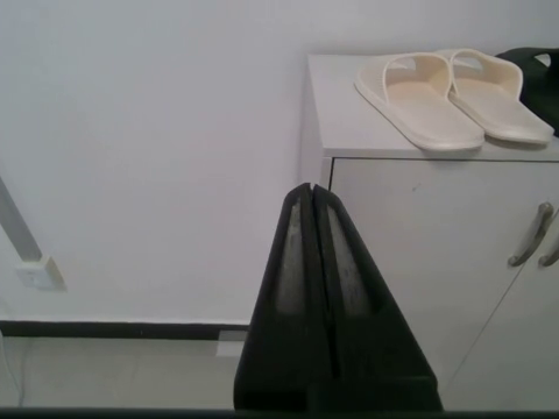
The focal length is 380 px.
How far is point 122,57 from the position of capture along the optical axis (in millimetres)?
493

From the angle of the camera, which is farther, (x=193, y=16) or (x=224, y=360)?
(x=224, y=360)

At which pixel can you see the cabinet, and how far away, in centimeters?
(434, 221), 35.0 centimeters

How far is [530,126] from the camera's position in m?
0.30

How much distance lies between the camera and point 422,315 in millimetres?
447

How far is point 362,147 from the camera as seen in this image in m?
0.30

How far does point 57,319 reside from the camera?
82.4 cm

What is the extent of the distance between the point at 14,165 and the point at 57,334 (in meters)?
0.45

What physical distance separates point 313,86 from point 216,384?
675mm

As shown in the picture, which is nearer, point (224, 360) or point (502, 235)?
point (502, 235)

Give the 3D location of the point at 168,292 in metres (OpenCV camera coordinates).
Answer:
(-0.232, 0.173, 0.776)

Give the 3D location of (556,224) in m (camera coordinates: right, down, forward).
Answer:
(0.267, 0.014, 0.359)

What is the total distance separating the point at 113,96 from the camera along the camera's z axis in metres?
0.52

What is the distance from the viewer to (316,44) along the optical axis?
0.49 metres

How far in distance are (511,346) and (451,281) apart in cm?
18.6

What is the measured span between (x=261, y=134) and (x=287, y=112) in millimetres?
51

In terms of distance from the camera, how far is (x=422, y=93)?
35.7 cm

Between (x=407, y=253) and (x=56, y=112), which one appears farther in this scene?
(x=56, y=112)
